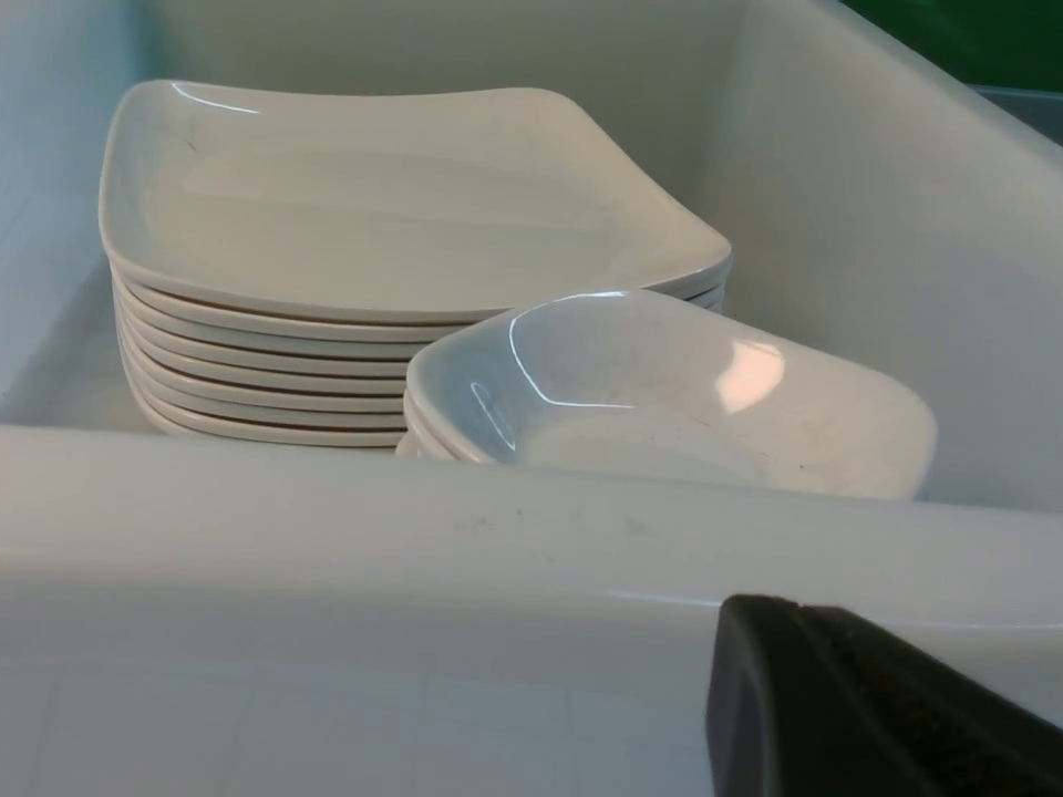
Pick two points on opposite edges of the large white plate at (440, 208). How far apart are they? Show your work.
Physical size: about 24.1 cm
Edges: (100, 198), (687, 210)
Apparent size = sqrt((687 - 100)^2 + (210 - 198)^2) = 587 px
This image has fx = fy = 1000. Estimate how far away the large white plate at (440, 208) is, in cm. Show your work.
Distance from the camera = focal length * physical size / apparent size = 1000 * 24.1 / 587 = 41.1 cm
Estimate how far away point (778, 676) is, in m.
0.099
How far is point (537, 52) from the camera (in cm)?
58.5
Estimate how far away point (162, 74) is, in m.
0.595
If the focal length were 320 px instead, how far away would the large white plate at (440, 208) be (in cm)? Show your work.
Distance from the camera = focal length * physical size / apparent size = 320 * 24.1 / 587 = 13.1 cm
